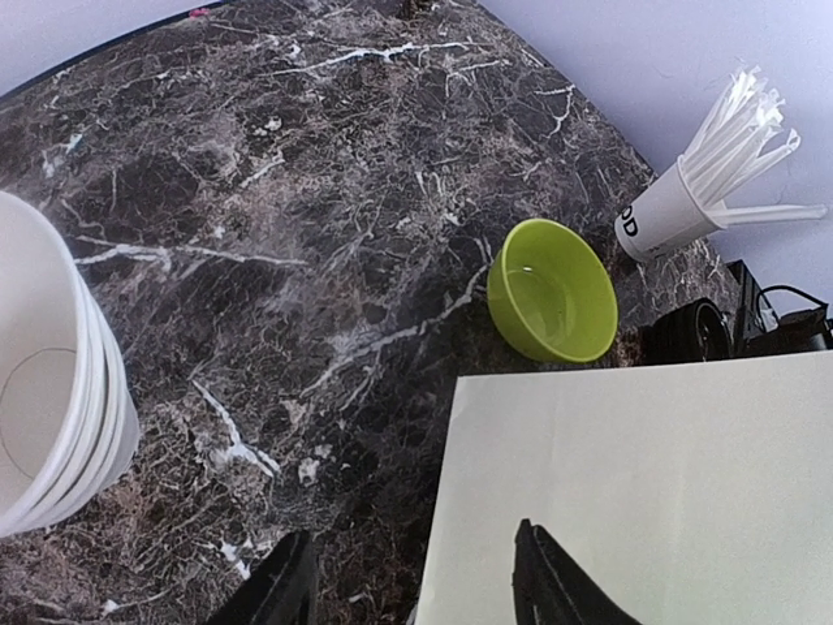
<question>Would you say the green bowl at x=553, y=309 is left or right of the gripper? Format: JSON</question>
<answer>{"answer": "right"}</answer>
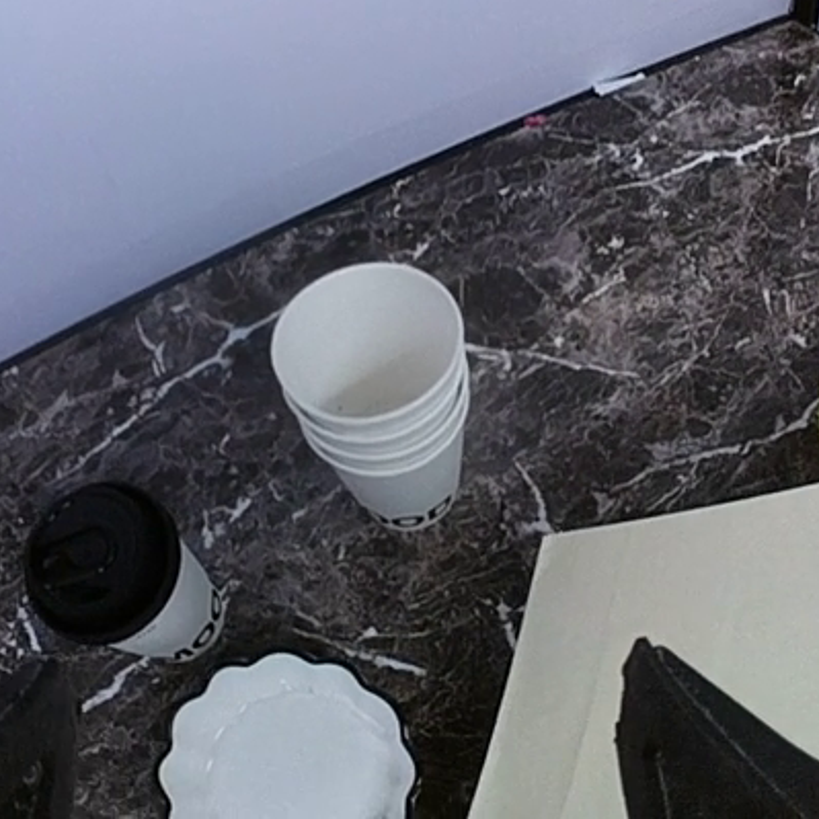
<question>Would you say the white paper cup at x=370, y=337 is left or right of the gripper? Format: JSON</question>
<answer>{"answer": "right"}</answer>
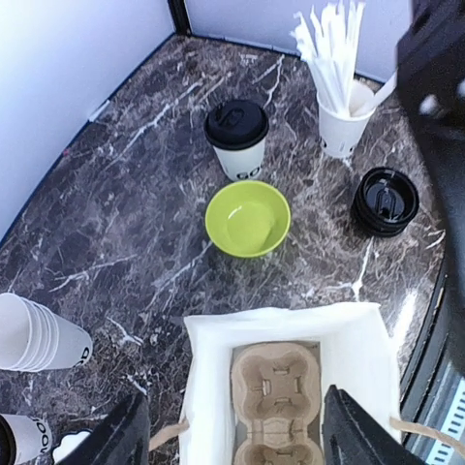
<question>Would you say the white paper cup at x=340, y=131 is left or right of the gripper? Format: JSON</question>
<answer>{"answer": "right"}</answer>
